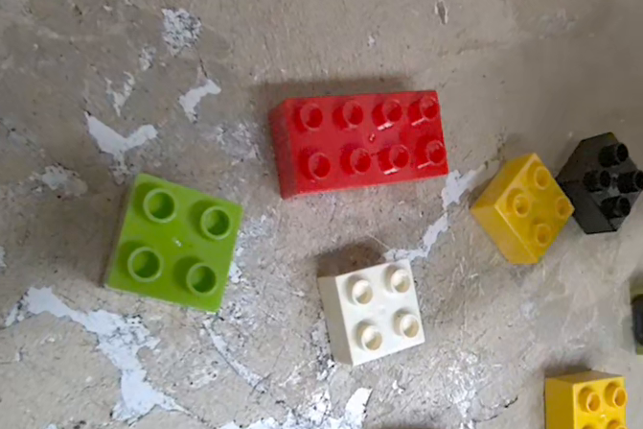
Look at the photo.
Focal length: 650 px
2 cm of clearance, enough for the yellow brick located at (520, 208)?
A. Yes B. No
B.
